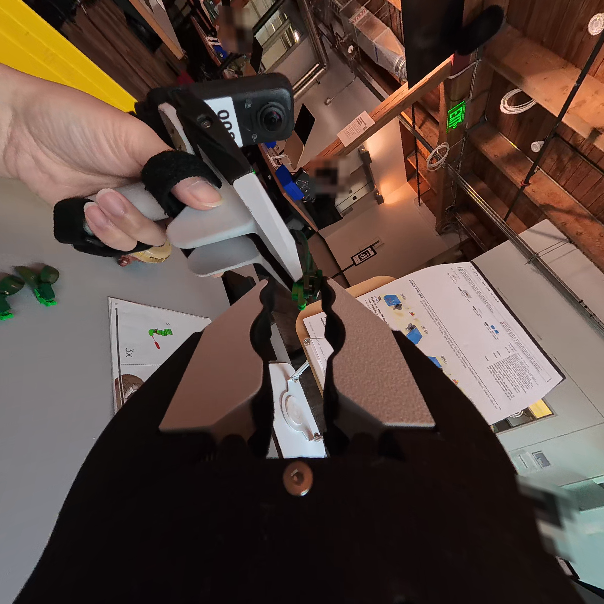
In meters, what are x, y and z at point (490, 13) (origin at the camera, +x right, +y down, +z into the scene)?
(1.753, -2.678, 2.352)

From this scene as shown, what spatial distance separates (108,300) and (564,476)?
5.140 meters

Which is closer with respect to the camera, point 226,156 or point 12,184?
point 226,156

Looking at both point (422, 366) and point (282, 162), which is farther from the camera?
point (282, 162)

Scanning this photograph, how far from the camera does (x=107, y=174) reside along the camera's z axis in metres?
0.155

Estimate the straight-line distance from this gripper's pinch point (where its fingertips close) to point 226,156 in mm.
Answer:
79

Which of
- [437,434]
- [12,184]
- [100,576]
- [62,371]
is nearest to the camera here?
[100,576]

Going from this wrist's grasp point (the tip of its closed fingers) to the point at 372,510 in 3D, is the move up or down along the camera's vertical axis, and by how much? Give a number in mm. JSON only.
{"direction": "down", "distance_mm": 51}

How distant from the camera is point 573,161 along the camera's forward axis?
9.527 ft

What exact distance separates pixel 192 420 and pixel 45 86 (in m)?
0.199

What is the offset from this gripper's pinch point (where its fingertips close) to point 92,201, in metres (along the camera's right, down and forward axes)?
(-0.128, -0.049, 0.003)

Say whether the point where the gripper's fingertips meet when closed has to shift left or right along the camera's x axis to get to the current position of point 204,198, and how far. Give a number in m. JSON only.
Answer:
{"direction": "left", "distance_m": 0.053}

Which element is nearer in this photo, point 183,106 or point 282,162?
point 183,106

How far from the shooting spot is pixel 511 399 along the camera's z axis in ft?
1.332

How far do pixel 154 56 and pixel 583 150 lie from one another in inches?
213.12

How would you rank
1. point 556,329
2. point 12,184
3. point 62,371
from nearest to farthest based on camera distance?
point 62,371, point 12,184, point 556,329

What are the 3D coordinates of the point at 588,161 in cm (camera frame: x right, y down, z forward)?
(311.6, -152.3, 275.4)

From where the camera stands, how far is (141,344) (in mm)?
347

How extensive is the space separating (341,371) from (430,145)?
6183 millimetres

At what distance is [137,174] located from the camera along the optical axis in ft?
0.510

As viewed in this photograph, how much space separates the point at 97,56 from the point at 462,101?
158.09 inches

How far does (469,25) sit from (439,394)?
3928 millimetres

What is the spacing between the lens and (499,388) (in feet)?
1.357

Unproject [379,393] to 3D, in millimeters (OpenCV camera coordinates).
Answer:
(22, 26, 72)

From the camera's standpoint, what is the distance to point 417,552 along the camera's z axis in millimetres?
41

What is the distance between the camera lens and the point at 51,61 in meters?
0.405

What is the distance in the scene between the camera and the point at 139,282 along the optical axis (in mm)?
401
